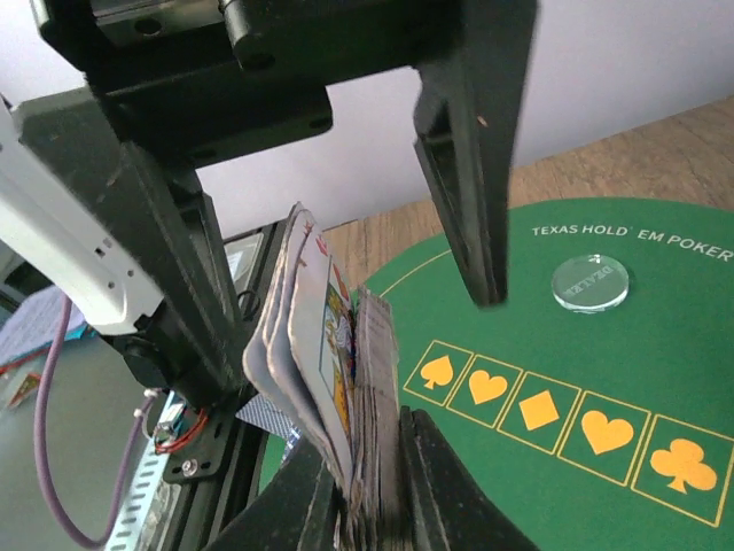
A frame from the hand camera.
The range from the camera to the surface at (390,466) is 7.5 cm.
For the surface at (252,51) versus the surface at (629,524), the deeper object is the surface at (629,524).
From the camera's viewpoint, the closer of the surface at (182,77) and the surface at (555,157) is the surface at (182,77).
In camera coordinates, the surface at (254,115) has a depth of 14.3 cm.
